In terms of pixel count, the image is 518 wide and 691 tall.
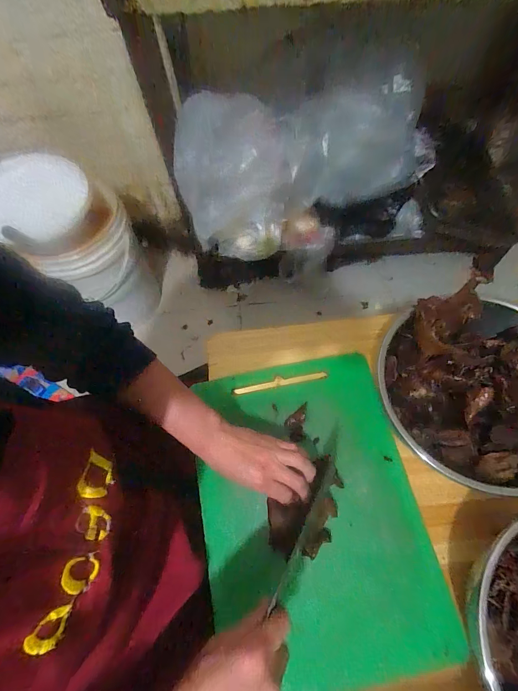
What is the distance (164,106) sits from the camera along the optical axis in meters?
0.878

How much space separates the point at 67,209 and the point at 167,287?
0.453 metres

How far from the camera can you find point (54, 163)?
1.104 metres

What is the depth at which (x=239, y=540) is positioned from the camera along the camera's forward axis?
0.440 metres

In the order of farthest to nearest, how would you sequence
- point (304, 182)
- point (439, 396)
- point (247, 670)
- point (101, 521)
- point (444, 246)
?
point (444, 246), point (304, 182), point (439, 396), point (101, 521), point (247, 670)

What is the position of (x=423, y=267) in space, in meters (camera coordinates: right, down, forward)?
(0.698, -0.315, 1.360)

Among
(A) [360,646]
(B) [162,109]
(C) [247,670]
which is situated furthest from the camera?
(B) [162,109]

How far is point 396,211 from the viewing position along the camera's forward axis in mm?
1108

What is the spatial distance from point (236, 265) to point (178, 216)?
31.2 centimetres

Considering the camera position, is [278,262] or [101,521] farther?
[278,262]

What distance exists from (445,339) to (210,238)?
2.702ft

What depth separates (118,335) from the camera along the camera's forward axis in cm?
40.8

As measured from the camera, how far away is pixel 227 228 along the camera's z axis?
1112 millimetres

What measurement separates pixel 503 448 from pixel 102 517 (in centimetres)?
50.6

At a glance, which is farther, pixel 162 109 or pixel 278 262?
pixel 278 262

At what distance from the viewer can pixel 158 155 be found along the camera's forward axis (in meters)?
1.146

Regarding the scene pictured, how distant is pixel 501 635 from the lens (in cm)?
31.5

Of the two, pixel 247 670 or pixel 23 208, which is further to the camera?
pixel 23 208

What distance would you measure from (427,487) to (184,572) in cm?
38.7

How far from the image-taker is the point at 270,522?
44.8 centimetres

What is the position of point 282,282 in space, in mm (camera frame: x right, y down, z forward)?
(108, -259, 1432)

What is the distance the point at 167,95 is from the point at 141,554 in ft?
3.134

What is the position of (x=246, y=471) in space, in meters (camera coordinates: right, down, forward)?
(-0.015, 0.169, 0.410)
